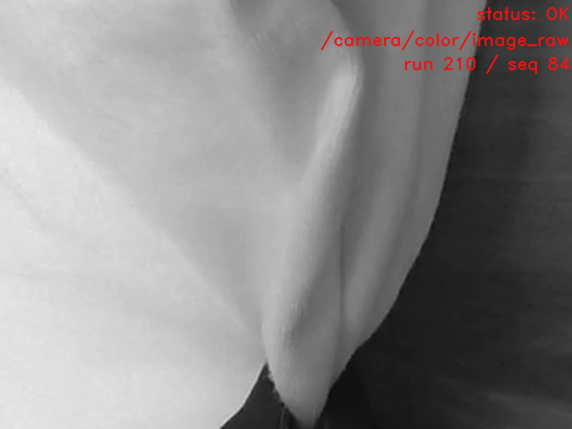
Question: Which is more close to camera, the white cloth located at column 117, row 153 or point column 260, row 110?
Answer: Point column 260, row 110 is in front.

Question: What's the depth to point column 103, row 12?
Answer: 13.7 centimeters, roughly.

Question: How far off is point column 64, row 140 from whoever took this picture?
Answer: Its depth is about 16.6 centimeters.

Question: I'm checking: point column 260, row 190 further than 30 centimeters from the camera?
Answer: No

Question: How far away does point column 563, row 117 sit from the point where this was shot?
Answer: Depth: 12.7 centimeters.

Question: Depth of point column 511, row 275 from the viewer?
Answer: Roughly 14.0 centimeters from the viewpoint.

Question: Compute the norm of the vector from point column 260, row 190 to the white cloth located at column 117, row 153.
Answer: Looks like 3.4 centimeters.

